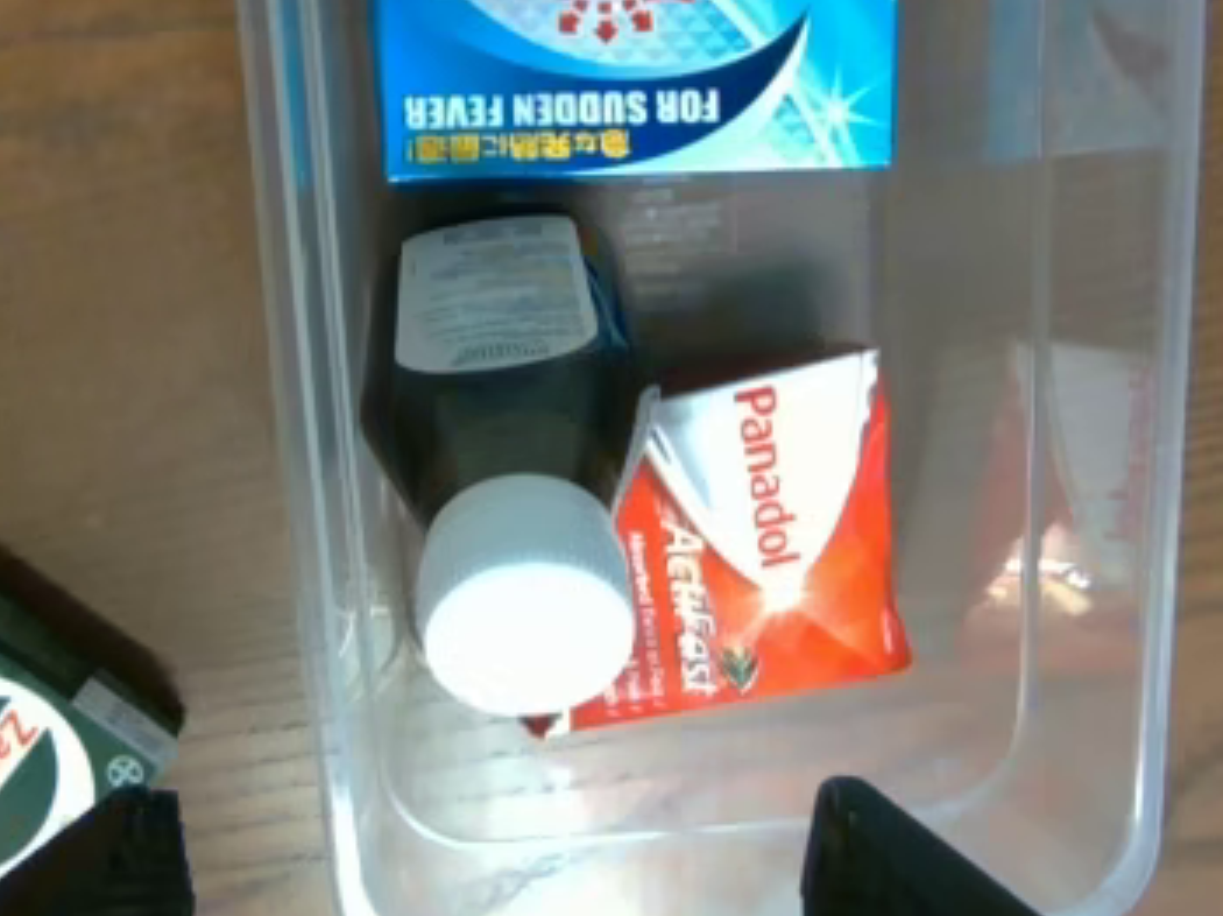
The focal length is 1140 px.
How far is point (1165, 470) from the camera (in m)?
0.270
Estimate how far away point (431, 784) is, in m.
0.279
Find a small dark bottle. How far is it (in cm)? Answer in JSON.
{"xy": [508, 379], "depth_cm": 18.0}
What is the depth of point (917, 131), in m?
0.254
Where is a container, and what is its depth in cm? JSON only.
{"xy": [553, 861], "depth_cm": 28.4}
